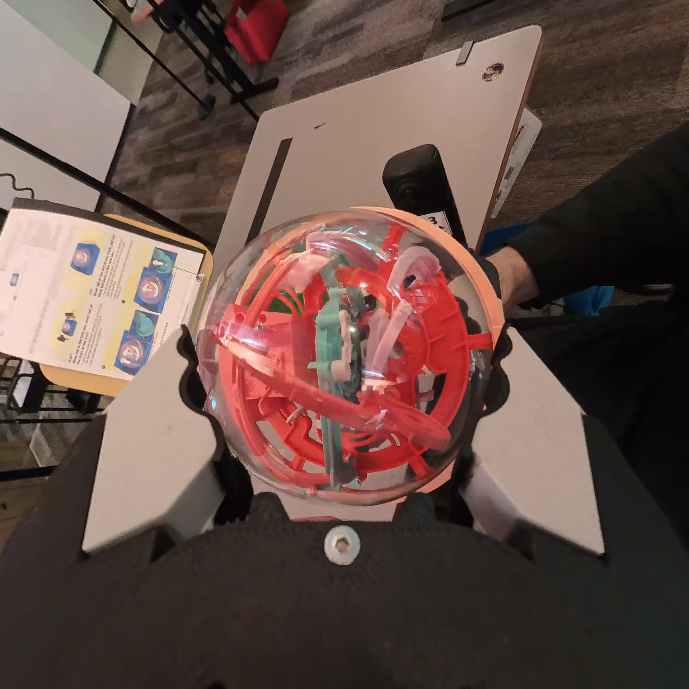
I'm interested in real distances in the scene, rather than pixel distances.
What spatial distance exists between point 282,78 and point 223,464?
295.1 cm

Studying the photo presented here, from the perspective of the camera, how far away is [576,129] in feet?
3.505

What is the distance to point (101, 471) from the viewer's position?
65mm

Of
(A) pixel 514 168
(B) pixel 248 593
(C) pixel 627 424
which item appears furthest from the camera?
(A) pixel 514 168

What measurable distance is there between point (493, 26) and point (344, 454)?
2.053 m

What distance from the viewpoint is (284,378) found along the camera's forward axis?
112 mm

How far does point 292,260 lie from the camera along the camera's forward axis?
130 millimetres

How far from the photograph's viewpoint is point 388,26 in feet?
5.553

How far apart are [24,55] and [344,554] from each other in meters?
5.334

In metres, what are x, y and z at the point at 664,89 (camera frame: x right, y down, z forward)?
(1.059, -0.843, 0.957)

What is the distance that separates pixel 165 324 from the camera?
574 millimetres

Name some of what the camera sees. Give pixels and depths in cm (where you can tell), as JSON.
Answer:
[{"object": "counter", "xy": [373, 123], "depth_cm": 65.5}, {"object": "clear maze ball", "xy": [346, 357]}]

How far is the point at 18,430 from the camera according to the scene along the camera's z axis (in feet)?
11.857

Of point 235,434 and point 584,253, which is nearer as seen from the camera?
point 235,434

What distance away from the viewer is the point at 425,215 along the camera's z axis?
0.246 metres

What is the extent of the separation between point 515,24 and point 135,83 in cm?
491.4

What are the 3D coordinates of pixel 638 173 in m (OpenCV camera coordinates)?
(0.264, -0.153, 0.259)

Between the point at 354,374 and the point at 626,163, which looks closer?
the point at 354,374
